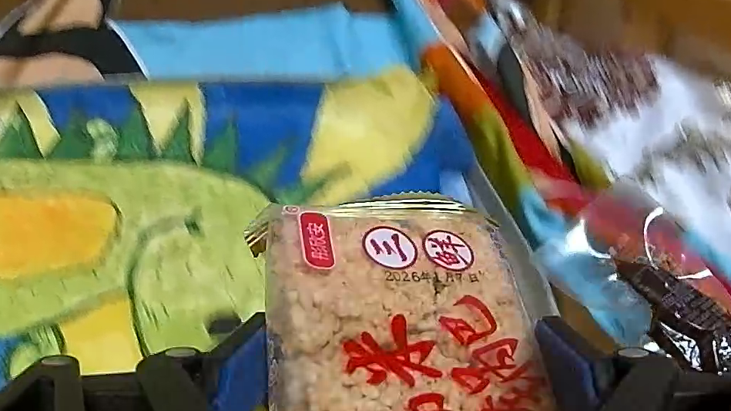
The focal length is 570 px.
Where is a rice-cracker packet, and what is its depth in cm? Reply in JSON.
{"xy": [404, 346], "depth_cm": 13.4}
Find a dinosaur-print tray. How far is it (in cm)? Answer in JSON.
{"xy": [112, 193], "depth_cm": 34.5}
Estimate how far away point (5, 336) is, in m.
0.249
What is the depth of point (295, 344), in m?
0.131
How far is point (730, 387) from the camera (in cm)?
8.3
